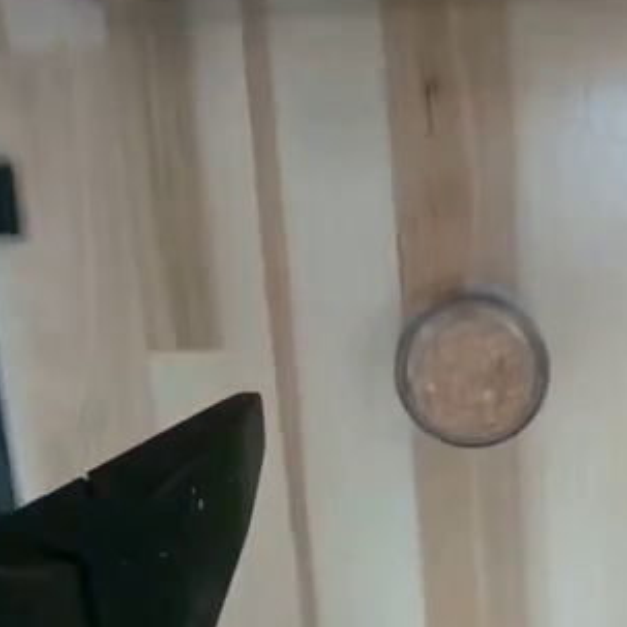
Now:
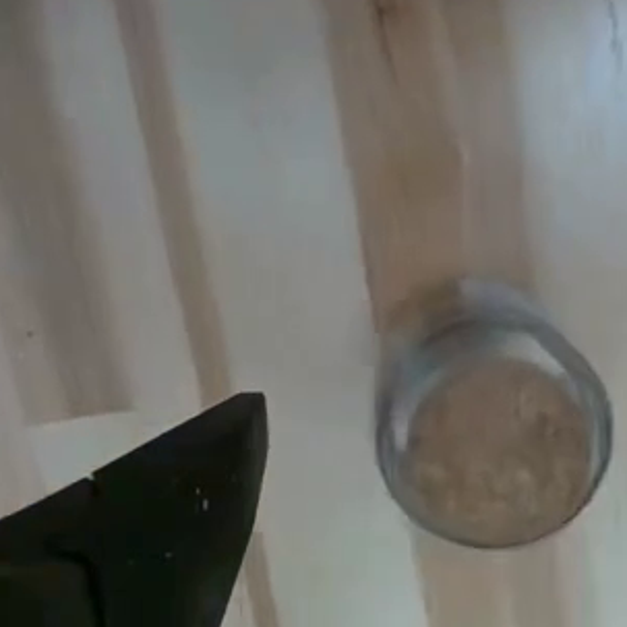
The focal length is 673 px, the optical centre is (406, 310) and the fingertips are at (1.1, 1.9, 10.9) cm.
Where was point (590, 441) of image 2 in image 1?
[532, 379]
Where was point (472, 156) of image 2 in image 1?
[481, 191]
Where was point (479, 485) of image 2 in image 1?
[458, 397]
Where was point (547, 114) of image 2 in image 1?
[537, 166]
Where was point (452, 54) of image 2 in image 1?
[473, 119]
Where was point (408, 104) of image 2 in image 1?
[440, 151]
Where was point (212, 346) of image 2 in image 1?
[282, 308]
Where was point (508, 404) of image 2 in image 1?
[480, 346]
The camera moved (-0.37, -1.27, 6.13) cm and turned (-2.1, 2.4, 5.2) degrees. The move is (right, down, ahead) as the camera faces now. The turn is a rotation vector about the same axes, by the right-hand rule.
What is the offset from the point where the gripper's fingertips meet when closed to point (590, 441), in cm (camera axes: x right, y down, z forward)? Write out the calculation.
In image 1: (532, 379)
Lens distortion: small
Without the rotation = (532, 379) rotated by (2.1, -2.4, -5.2) degrees = (507, 343)
Shift in y = 343 - 441 = -98 px
Pixels from centre = 343 - 310 = 33 px
Depth = (focal length * move down - pixels from centre * move ahead) / shift = (673 * (-1.27) - 33 * 6.13) / (-98) = (-854.71 - 202.29) / (-98) = -1057 / (-98) = 10.8 cm
Right of the camera = (x - centre x) * depth / focal length = (590 - 406) * 10.8 / 673 = 3.0 cm
Down from the camera = (y - centre y) * depth / focal length = (441 - 310) * 10.8 / 673 = 2.1 cm
Offset = (right, down, depth) - fingertips = (3.0, 2.1, 10.8) - (1.1, 1.9, 10.9) = (1.9, 0.2, -0.1) cm
Between the fingers? yes
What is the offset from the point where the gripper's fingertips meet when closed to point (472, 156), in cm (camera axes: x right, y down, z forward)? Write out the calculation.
In image 1: (481, 191)
Lens distortion: small
Without the rotation = (481, 191) rotated by (2.1, -2.4, -5.2) degrees = (441, 161)
Shift in x = 441 - 472 = -31 px
Pixels from centre = 441 - 406 = 35 px
Depth = (focal length * move right - pixels from centre * move ahead) / shift = (673 * (-0.37) - 35 * 6.13) / (-31) = (-249.01 - 214.55) / (-31) = -463.56 / (-31) = 15.0 cm
Right of the camera = (x - centre x) * depth / focal length = (472 - 406) * 15.0 / 673 = 1.5 cm
Down from the camera = (y - centre y) * depth / focal length = (156 - 310) * 15.0 / 673 = -3.4 cm
Offset = (right, down, depth) - fingertips = (1.5, -3.4, 15.0) - (1.1, 1.9, 10.9) = (0.4, -5.3, 4.1) cm
Between the fingers? no
